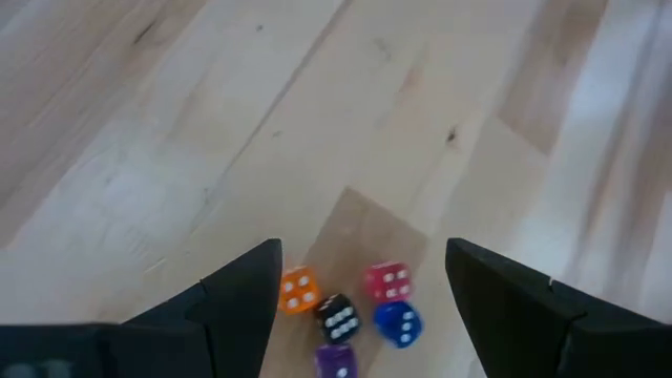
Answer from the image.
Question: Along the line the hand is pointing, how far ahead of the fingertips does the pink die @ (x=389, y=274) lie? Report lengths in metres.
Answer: 0.015 metres

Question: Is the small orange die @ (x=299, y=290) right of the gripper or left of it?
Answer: left

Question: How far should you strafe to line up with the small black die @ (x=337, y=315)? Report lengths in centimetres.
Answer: left 1.0 centimetres

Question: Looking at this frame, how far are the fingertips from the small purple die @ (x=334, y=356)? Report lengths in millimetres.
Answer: 43 millimetres

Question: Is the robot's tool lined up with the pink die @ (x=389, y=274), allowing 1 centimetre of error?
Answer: no

